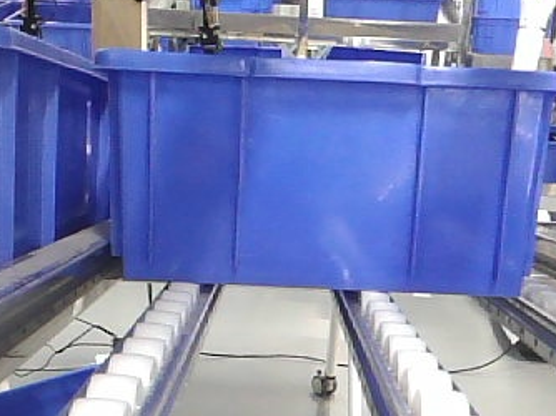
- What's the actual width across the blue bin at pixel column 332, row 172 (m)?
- About 0.172 meters.
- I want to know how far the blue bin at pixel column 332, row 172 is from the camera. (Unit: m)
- About 0.616 meters.
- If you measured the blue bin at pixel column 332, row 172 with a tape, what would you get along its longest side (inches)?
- About 12.4 inches.
